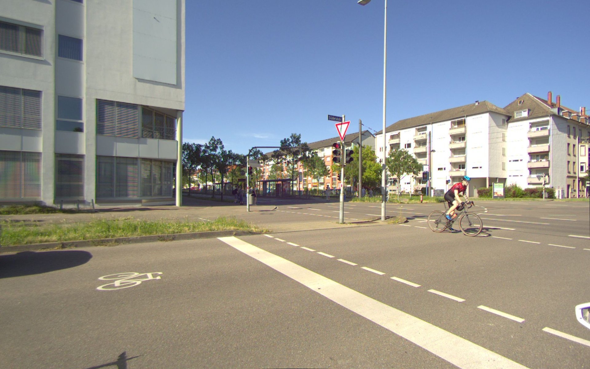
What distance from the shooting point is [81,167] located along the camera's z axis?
19.2 meters

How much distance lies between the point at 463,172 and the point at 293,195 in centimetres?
3628

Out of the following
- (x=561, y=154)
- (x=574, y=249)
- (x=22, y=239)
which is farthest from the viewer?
(x=561, y=154)

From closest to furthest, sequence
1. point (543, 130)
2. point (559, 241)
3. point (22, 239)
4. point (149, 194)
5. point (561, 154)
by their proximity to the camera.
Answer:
point (22, 239)
point (559, 241)
point (149, 194)
point (543, 130)
point (561, 154)

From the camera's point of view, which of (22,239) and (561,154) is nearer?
(22,239)

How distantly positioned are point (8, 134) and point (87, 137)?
372 cm

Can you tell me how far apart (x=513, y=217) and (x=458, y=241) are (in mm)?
8405

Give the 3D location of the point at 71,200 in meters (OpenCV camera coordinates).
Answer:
(-13.92, 0.81, 18.66)

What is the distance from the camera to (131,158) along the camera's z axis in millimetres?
20723

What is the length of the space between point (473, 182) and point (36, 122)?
6465cm

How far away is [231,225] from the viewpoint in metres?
9.08

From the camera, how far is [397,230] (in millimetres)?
9983

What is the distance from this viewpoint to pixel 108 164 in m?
20.1

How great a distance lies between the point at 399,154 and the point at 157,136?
145 feet

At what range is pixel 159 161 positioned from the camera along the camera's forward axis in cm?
2303

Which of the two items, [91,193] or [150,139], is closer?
[91,193]

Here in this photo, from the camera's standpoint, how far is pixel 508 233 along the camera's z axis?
30.6ft

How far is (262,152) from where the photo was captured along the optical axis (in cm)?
5597

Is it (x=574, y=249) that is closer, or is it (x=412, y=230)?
(x=574, y=249)

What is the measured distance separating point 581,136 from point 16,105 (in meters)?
84.2

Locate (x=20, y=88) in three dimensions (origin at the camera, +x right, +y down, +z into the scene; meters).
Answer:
(-16.07, -5.47, 17.56)

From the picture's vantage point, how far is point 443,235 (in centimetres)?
908

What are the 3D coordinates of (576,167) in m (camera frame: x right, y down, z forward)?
(54.91, -3.65, 59.38)
